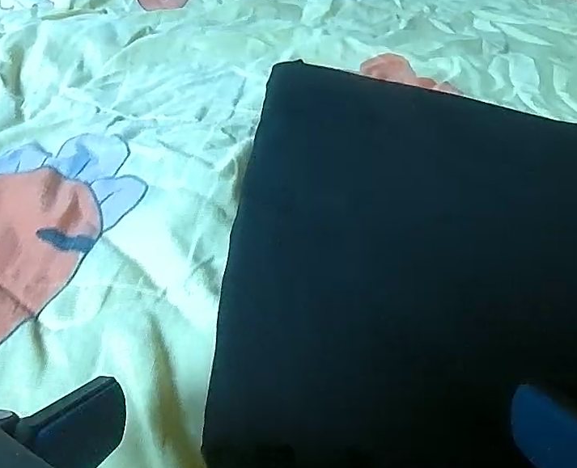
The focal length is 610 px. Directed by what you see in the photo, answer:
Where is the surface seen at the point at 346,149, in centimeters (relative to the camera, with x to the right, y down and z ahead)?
(2.5, -3.6, 25.4)

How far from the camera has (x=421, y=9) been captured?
0.541 m

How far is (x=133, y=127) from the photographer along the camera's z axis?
310 millimetres

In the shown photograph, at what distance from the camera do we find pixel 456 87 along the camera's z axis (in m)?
0.383

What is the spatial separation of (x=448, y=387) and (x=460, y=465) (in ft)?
0.073

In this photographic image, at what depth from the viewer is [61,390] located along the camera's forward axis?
6.96 inches

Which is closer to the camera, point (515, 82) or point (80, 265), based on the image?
point (80, 265)

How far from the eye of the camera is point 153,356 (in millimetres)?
188

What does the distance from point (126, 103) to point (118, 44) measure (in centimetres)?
9.5

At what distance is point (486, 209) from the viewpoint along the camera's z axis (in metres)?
0.226

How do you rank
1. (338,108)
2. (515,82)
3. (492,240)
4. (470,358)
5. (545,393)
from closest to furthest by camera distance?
1. (545,393)
2. (470,358)
3. (492,240)
4. (338,108)
5. (515,82)

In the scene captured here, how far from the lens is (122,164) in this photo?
0.278 metres

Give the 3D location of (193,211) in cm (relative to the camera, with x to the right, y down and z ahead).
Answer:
(-3.9, -0.9, 24.6)

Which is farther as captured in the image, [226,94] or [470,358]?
[226,94]

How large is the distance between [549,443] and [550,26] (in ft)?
1.744

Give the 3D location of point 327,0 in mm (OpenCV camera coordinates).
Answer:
(35, -221, 541)

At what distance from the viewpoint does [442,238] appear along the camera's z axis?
211 millimetres

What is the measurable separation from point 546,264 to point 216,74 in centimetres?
25.2

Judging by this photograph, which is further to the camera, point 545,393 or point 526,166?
point 526,166

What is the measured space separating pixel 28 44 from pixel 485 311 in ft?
1.243

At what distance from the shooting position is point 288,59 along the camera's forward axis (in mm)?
409

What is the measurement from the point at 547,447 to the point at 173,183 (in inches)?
7.71

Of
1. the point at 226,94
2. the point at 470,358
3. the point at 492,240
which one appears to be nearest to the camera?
the point at 470,358
